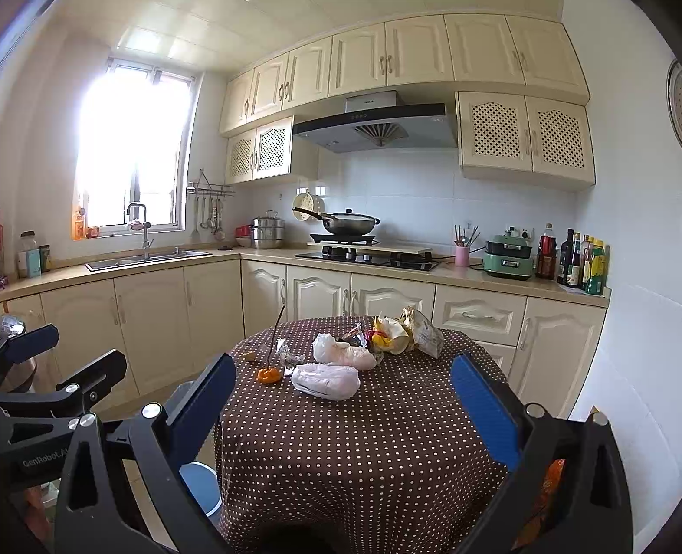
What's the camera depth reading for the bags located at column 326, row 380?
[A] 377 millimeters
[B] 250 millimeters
[A] 377 millimeters
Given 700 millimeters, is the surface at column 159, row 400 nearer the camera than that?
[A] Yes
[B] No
[B] No
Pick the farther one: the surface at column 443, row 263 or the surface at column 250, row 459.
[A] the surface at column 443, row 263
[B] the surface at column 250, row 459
[A] the surface at column 443, row 263
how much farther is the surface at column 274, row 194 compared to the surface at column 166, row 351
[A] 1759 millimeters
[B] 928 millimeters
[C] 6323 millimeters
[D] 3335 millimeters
[B] 928 millimeters
